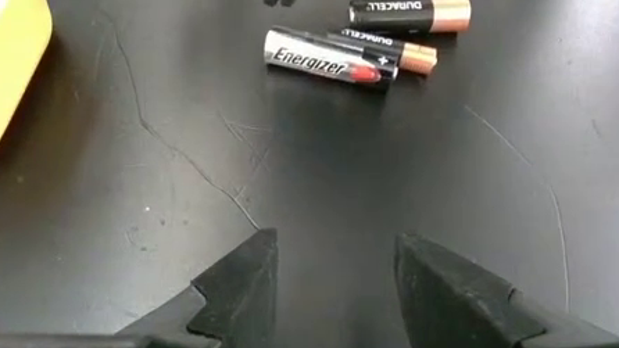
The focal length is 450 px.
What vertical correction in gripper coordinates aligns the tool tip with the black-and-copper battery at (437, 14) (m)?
0.055 meters up
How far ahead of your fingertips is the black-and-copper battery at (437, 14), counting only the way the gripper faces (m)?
Around 0.103 meters
